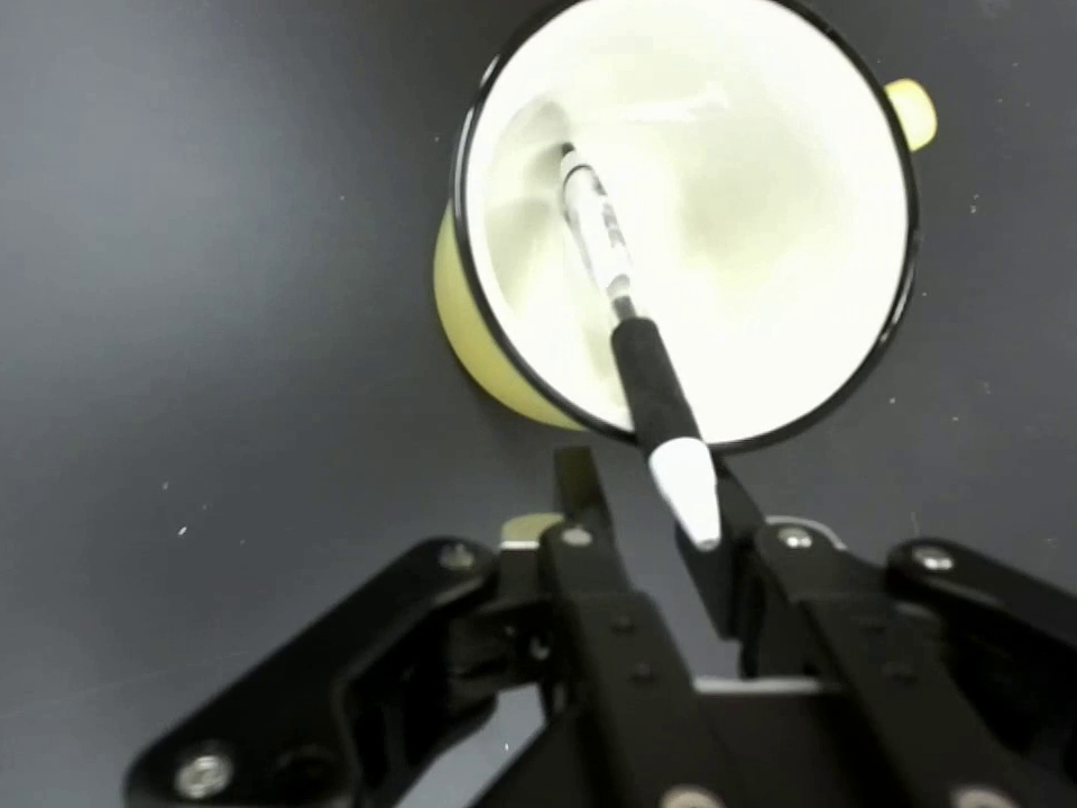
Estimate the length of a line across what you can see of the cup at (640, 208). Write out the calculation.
Physical span ≈ 9.5 cm
Opposite edges: (451, 180), (915, 250)
Apparent span = √((915 − 451)² + (250 − 180)²) = 469 px
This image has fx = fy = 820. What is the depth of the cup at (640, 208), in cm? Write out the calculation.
Distance = focal length × physical span ÷ apparent span = 820 × 9.5 ÷ 469 = 16.6 cm
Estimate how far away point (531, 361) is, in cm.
15.1
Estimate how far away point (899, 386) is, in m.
0.27
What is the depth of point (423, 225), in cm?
23.8
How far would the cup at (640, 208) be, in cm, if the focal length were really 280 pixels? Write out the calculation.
Distance = focal length × physical span ÷ apparent span = 280 × 9.5 ÷ 469 = 5.7 cm
